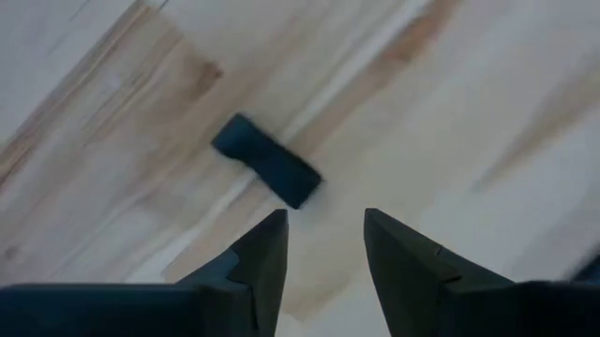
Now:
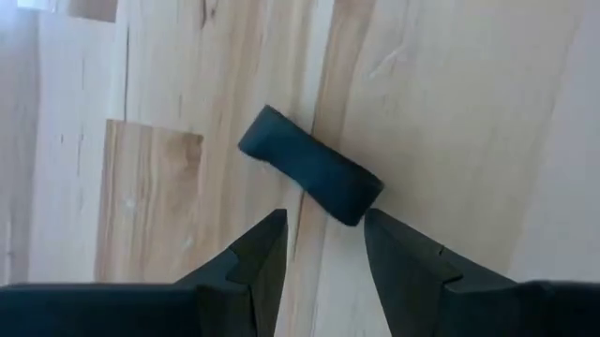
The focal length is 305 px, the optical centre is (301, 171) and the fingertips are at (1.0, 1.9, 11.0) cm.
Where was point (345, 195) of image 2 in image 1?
[294, 185]
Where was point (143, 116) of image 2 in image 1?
[180, 21]
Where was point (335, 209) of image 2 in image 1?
[283, 193]
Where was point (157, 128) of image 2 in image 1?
[186, 40]
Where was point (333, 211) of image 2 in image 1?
[281, 194]
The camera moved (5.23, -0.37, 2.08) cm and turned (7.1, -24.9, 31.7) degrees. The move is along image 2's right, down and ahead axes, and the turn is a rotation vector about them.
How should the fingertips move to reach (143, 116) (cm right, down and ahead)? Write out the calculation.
Same point in image 1: (180, 21)
Lens distortion: small
With the camera's turn undone = (180, 21) rotated by (-7.1, 24.9, -31.7) degrees = (273, 117)
Disparity in x = 273 − 143 = 130 px
Pixels from centre = 273 − 301 = -28 px
Depth = (focal length × move right − pixels from centre × move ahead) / disparity = (305 × 5.23 − (-28) × 2.08) / 130 = (1595.15 − (-58.24)) / 130 = 1653.39 / 130 = 12.7 cm
Right of the camera = (x − centre x) × depth / focal length = (143 − 301) × 12.7 / 305 = -6.6 cm
Down from the camera = (y − centre y) × depth / focal length = (116 − 171) × 12.7 / 305 = -2.3 cm
Offset = (right, down, depth) − fingertips = (-6.6, -2.3, 12.7) − (1.0, 1.9, 11.0) = (-7.6, -4.2, 1.7) cm
Between the fingers? no
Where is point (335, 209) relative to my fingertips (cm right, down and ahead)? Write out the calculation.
Same point in image 1: (283, 193)
Lens distortion: small
With the camera's turn undone = (283, 193) rotated by (-7.1, 24.9, -31.7) degrees = (443, 202)
Disparity in x = 443 − 335 = 108 px
Pixels from centre = 443 − 301 = 142 px
Depth = (focal length × move right − pixels from centre × move ahead) / disparity = (305 × 5.23 − 142 × 2.08) / 108 = (1595.15 − 295.36) / 108 = 1299.79 / 108 = 12.0 cm
Right of the camera = (x − centre x) × depth / focal length = (335 − 301) × 12.0 / 305 = 1.3 cm
Down from the camera = (y − centre y) × depth / focal length = (209 − 171) × 12.0 / 305 = 1.5 cm
Offset = (right, down, depth) − fingertips = (1.3, 1.5, 12.0) − (1.0, 1.9, 11.0) = (0.3, -0.4, 1.0) cm
Between the fingers? maybe
